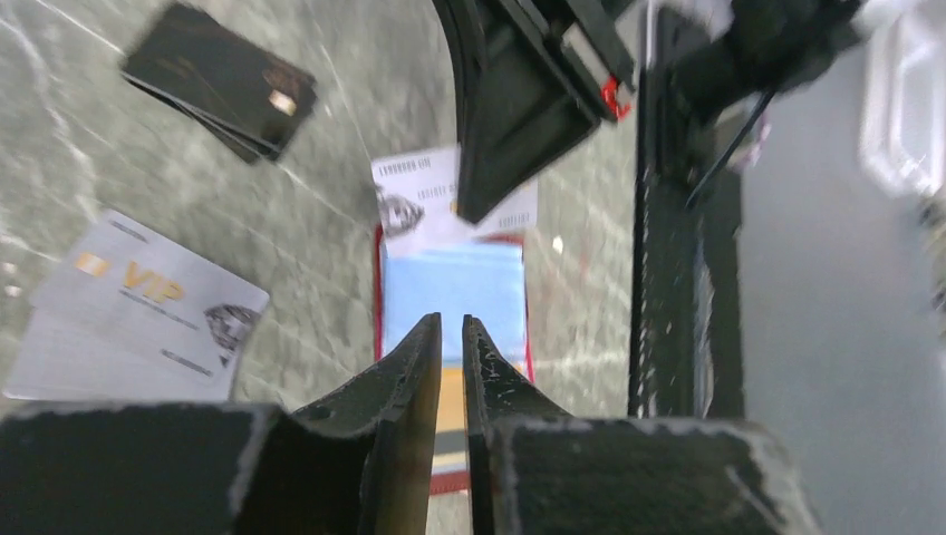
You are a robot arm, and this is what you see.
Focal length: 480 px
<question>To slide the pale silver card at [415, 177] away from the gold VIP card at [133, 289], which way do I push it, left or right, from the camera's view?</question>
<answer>right</answer>
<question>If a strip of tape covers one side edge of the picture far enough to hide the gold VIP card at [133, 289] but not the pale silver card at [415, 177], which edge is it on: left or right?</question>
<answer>left</answer>
